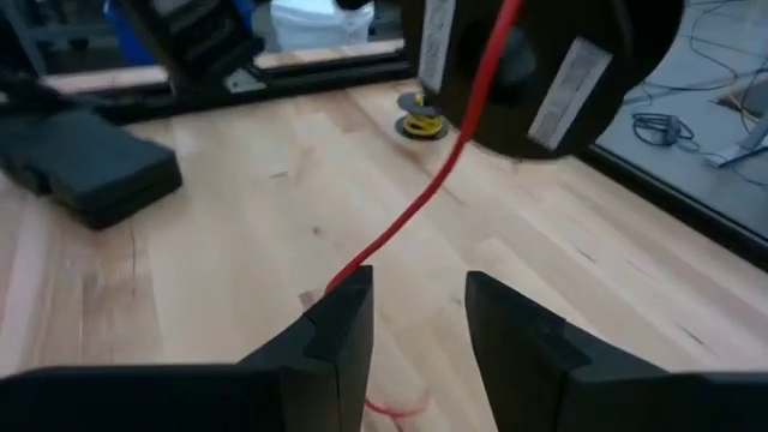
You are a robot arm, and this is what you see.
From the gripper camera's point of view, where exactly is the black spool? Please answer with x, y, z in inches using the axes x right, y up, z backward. [1.9, 1.9, -4.7]
